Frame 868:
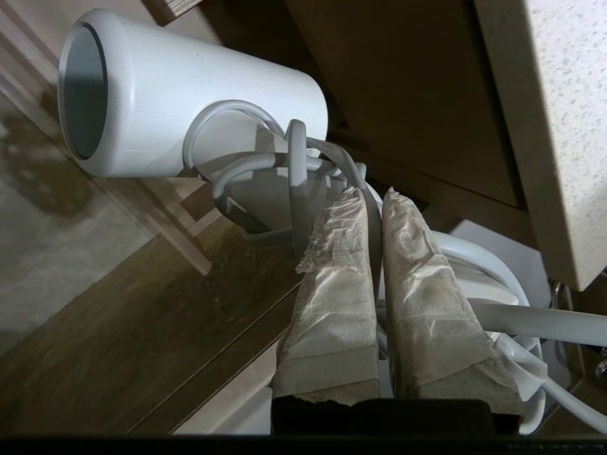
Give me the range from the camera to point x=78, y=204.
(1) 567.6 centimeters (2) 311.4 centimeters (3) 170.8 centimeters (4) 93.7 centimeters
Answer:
4
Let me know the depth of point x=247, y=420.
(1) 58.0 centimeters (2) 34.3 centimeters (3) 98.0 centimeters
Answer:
1
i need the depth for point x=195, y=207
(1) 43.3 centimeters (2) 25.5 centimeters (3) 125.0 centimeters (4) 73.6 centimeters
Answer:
4
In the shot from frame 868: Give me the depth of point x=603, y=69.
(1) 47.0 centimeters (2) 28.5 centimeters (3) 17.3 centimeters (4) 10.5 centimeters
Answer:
2
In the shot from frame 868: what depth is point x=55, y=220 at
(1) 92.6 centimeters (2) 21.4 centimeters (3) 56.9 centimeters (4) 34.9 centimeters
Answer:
1
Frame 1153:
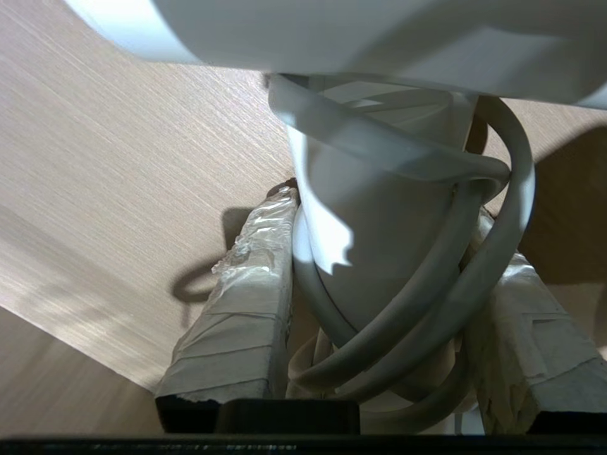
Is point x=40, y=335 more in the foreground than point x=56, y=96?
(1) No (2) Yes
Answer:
1
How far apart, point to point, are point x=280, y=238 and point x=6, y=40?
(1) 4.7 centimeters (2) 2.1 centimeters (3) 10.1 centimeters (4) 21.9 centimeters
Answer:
3
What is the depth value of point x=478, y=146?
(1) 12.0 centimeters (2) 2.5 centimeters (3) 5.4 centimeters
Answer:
1
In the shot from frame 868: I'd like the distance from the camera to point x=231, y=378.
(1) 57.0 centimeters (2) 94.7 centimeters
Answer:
1
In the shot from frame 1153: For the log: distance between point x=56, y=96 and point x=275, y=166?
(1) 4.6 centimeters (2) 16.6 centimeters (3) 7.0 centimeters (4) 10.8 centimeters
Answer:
3
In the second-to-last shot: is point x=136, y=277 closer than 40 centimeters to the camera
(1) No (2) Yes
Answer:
1
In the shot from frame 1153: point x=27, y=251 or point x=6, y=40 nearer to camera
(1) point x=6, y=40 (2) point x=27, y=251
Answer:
1
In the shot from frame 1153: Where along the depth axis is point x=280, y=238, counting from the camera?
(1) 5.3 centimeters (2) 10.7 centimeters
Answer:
2
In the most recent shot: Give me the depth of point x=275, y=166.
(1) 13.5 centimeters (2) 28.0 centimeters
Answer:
1
